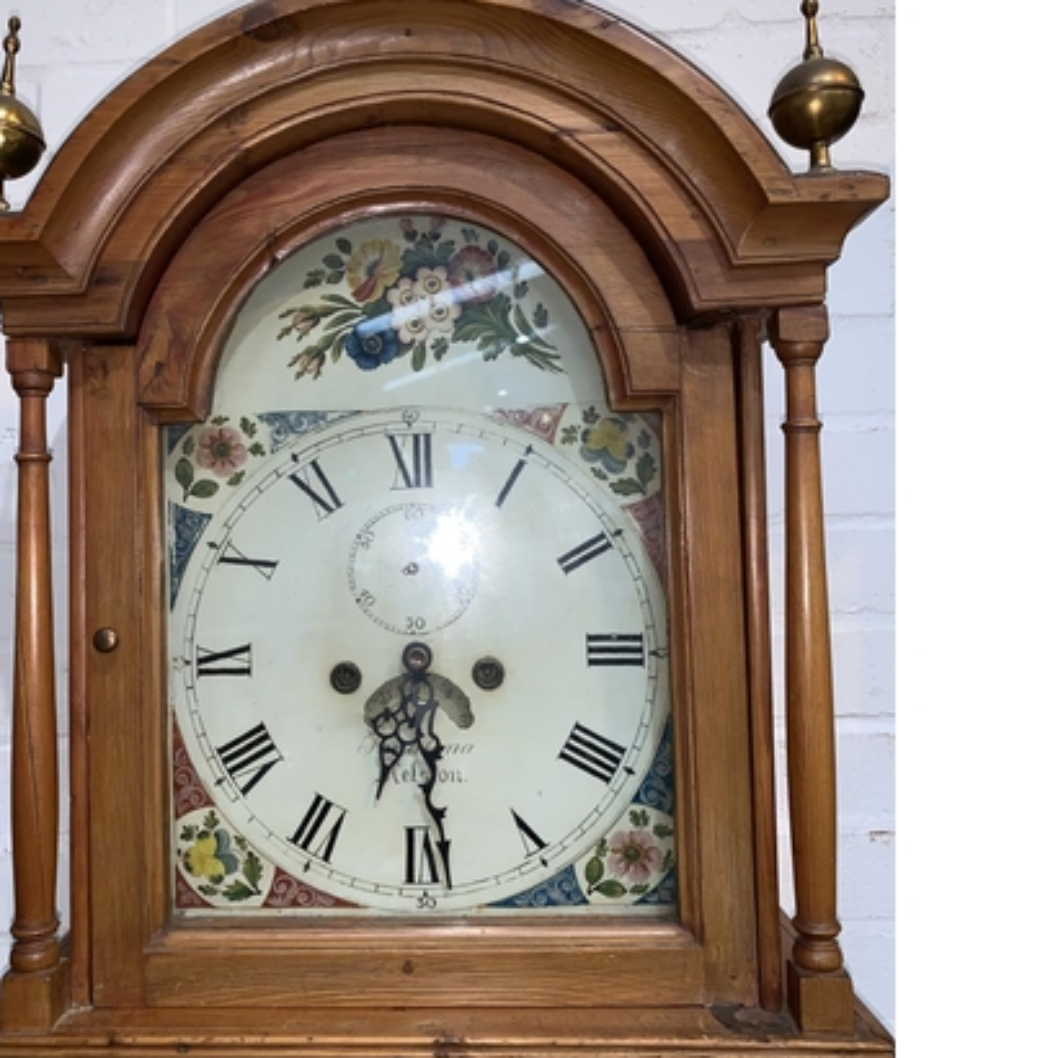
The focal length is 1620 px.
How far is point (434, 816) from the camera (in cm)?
99.1
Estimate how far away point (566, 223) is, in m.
0.99
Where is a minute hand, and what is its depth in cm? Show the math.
Pixel: (429, 754)
Edge pixels: (414, 674), (450, 888)
Size in pixels = sqrt((450 - 414)^2 + (888 - 674)^2) = 217 px
Actual size: about 13.3 cm
Depth = focal length * actual size / size in pixels = 1620 * 13.3 / 217 = 99.3 cm
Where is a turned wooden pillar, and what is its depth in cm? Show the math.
Pixel: (808, 690)
Edge pixels: (798, 308), (819, 1030)
Size in pixels = sqrt((819 - 798)^2 + (1030 - 308)^2) = 722 px
Actual size: about 42.1 cm
Depth = focal length * actual size / size in pixels = 1620 * 42.1 / 722 = 94.5 cm
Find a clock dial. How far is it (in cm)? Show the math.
Pixel: (421, 651)
Edge pixels: (390, 254), (437, 909)
Size in pixels = sqrt((437 - 390)^2 + (909 - 254)^2) = 657 px
Actual size: about 40.5 cm
Depth = focal length * actual size / size in pixels = 1620 * 40.5 / 657 = 99.9 cm
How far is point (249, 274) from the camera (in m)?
1.00
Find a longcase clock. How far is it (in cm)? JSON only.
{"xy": [424, 592], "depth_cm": 99.9}
